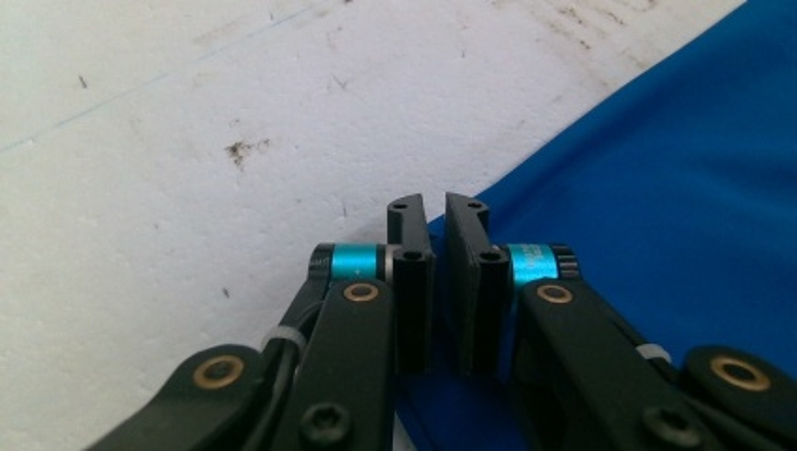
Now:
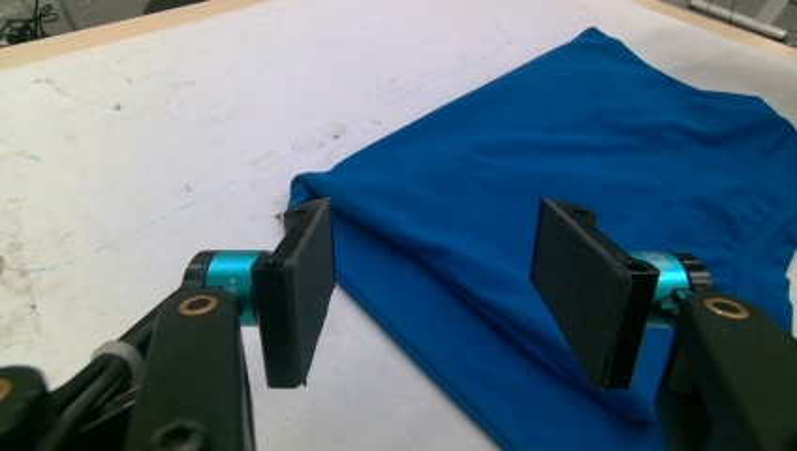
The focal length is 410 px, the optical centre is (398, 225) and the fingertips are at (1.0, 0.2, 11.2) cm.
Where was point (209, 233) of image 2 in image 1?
[111, 175]
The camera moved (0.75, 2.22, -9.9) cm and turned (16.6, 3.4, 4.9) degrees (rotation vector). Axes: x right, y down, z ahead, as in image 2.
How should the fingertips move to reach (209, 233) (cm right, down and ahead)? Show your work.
Same point in image 1: (111, 175)
Lens distortion: small
Corrected for the turn = (111, 175) rotated by (-16.6, -3.4, -4.9) degrees = (70, 323)
Disparity in x = 70 - 209 = -139 px
Pixels from centre = 70 - 398 = -328 px
Depth = (focal length · move right - pixels from centre · move ahead) / disparity = (410 · 0.75 - (-328) · (-9.9)) / (-139) = (307.5 - 3247.2) / (-139) = -2939.7 / (-139) = 21.1 cm
Right of the camera = (x - centre x) · depth / focal length = (209 - 398) · 21.1 / 410 = -9.7 cm
Down from the camera = (y - centre y) · depth / focal length = (233 - 225) · 21.1 / 410 = 0.4 cm
From the fingertips = (right, down, depth) - fingertips = (-9.7, 0.4, 21.1) - (1.0, 0.2, 11.2) = (-10.7, 0.2, 9.9) cm
Between the fingers? no
